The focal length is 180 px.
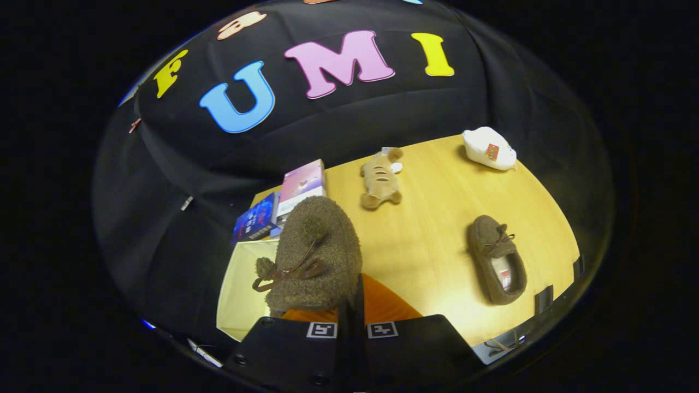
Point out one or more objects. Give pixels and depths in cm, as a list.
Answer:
- bench (437, 240): 38.5 cm

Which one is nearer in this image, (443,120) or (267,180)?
(443,120)

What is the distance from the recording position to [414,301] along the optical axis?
1.003ft

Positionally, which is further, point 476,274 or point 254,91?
point 254,91

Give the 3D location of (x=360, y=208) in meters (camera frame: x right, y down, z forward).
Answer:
(0.016, 0.016, 0.544)

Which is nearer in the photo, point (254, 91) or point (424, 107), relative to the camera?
point (254, 91)

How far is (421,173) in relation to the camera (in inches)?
22.04

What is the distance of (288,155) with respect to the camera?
740 mm

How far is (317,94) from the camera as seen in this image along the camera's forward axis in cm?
54.4

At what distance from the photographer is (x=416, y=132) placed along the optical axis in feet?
2.36

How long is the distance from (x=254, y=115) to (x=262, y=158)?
243 millimetres

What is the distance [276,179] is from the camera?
840 millimetres

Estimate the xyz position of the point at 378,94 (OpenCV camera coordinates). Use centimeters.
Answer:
(9.1, -48.9, 57.1)

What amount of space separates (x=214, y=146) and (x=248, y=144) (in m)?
0.20

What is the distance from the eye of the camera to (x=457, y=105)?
0.62 m

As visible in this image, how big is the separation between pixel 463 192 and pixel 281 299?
0.52 m

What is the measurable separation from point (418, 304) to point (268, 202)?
1.979ft

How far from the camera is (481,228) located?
0.29 metres
